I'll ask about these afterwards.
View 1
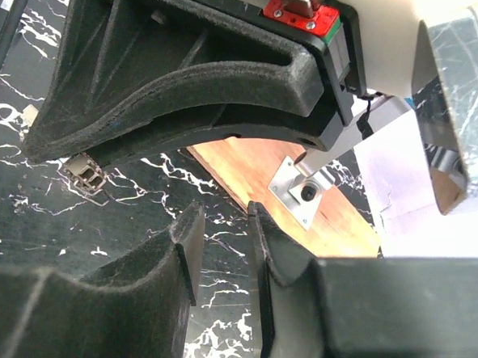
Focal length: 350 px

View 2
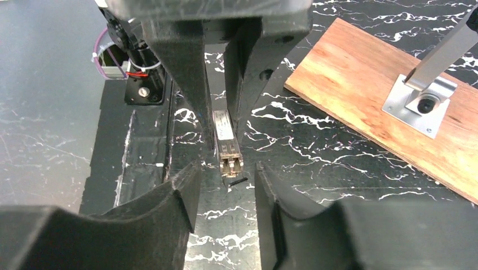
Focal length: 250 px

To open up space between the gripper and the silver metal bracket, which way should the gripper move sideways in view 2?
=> Left.
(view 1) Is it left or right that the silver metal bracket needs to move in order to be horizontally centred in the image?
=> Right.
